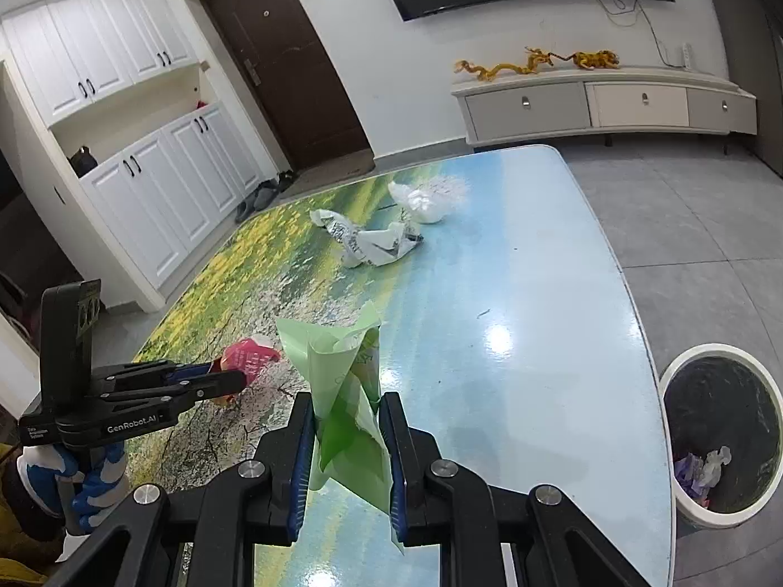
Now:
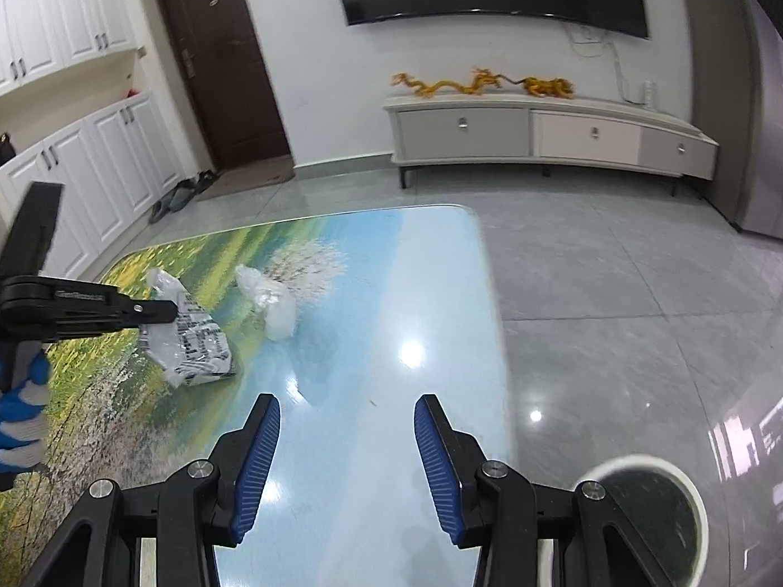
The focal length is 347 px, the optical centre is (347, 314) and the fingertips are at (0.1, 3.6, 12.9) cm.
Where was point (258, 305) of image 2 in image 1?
[410, 208]
